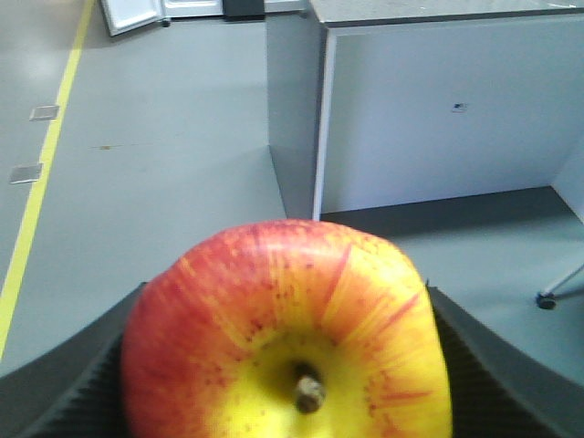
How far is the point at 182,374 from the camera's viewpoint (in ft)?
0.279

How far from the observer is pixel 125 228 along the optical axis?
1708 millimetres

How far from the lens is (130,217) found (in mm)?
1748

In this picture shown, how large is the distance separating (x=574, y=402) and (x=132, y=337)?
0.079m

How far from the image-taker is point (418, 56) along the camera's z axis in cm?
137.2

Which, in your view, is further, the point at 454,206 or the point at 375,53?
the point at 454,206

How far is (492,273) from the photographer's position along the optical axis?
1617 millimetres

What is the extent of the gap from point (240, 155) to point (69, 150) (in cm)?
76.0

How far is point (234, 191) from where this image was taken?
1858 millimetres

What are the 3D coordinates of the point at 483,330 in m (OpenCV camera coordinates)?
(0.041, 0.027, 0.096)

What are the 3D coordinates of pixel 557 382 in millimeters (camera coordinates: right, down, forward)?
(46, 31, 78)

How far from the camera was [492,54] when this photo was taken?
1.417m

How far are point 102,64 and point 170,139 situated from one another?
82.7 centimetres

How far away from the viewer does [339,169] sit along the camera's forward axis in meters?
1.653

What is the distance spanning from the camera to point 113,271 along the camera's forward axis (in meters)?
1.575

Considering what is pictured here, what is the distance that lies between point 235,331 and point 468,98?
1.608 meters

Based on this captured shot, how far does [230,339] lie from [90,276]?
163.7 cm

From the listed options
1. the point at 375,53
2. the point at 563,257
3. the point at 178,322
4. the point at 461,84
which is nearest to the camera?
the point at 178,322

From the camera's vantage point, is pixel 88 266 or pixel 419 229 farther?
pixel 419 229

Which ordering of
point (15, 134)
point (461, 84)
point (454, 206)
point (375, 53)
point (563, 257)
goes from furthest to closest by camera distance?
point (15, 134), point (454, 206), point (563, 257), point (461, 84), point (375, 53)

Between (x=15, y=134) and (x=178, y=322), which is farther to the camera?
(x=15, y=134)

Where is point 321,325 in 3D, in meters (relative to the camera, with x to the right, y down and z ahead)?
(0.006, 0.024, 0.088)

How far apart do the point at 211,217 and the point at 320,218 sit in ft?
1.401
